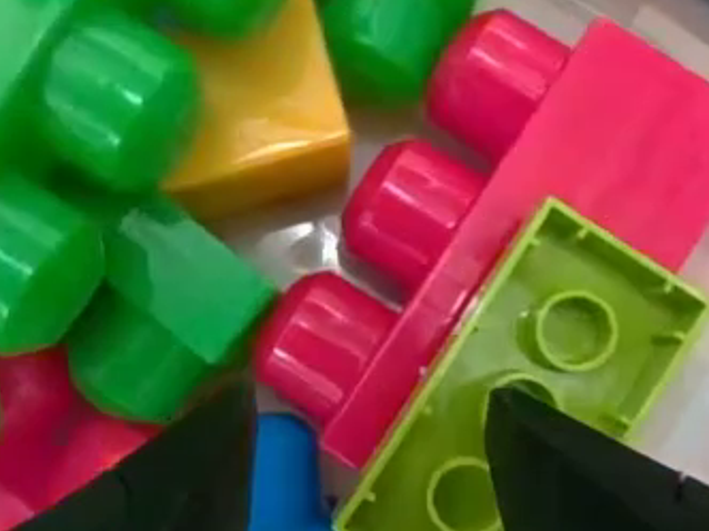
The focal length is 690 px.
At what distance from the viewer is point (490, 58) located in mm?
135

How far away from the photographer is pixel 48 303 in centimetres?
10.5

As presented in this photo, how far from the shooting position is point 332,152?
5.25 inches

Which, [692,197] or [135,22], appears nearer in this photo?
[135,22]

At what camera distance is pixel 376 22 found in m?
0.133

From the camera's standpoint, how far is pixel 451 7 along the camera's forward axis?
0.136 m

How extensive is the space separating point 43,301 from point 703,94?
12.1 centimetres

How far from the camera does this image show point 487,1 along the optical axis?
0.554 ft

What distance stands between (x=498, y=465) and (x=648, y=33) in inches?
4.57

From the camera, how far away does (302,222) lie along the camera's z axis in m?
0.158

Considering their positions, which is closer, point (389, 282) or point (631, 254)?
point (631, 254)

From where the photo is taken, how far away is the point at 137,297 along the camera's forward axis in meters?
0.122

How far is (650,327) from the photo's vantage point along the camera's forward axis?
0.122m

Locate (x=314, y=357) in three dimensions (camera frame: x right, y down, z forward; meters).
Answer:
(-0.007, 0.017, 0.128)

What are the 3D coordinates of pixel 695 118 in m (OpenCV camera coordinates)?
(0.062, -0.027, 0.132)

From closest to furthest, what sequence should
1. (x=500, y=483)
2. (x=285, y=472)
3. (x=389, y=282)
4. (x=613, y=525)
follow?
(x=613, y=525)
(x=500, y=483)
(x=285, y=472)
(x=389, y=282)

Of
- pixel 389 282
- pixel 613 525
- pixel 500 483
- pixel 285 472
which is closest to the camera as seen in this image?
pixel 613 525

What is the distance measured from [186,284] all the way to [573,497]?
7.3cm

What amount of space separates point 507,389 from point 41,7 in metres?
0.089

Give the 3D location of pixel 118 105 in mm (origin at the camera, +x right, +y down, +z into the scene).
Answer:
(-35, -24, 103)

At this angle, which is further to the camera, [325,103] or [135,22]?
[325,103]

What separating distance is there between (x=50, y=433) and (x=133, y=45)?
75 mm
